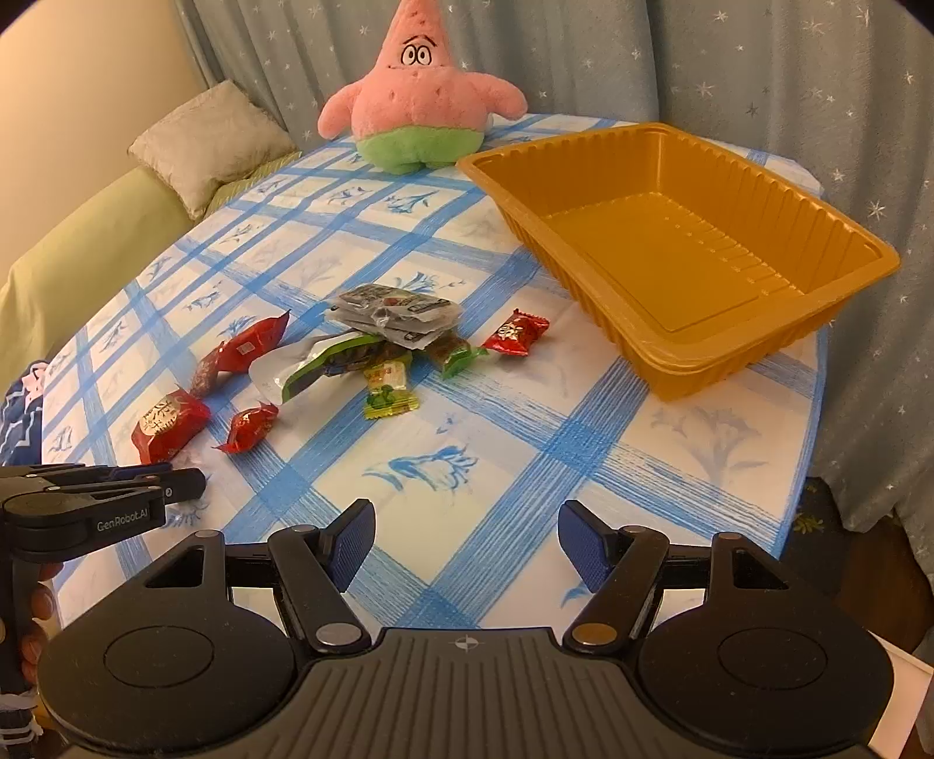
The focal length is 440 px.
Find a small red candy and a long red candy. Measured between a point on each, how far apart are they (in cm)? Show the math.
Small red candy: at (251, 425), depth: about 24.1 cm
Long red candy: at (520, 330), depth: about 24.3 cm
Difference in the image plane: about 16.9 cm
Depth difference = 24.3 - 24.1 = 0.2 cm
Straight-line distance = sqrt(difference in the image plane^2 + depth difference^2) = sqrt(16.9^2 + 0.2^2) = 16.9 cm
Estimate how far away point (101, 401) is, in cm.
33.5
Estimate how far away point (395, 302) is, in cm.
24.5
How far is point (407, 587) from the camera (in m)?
0.179
